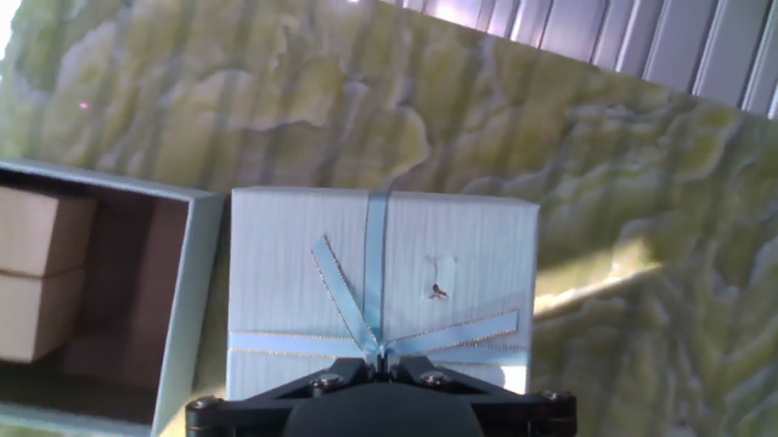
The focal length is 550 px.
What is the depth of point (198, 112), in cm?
36.5
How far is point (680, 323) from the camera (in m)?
0.394
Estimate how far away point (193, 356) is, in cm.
36.4
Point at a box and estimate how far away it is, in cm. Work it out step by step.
Position in the image: (457, 240)
Opposite edges: (230, 292), (533, 301)
Size in the image = √((533 - 230)² + (301 - 292)²) = 303 px
True size ≈ 9.9 cm
Distance from the camera = focal length · true size / size in the image = 550 · 9.9 / 303 = 18.0 cm
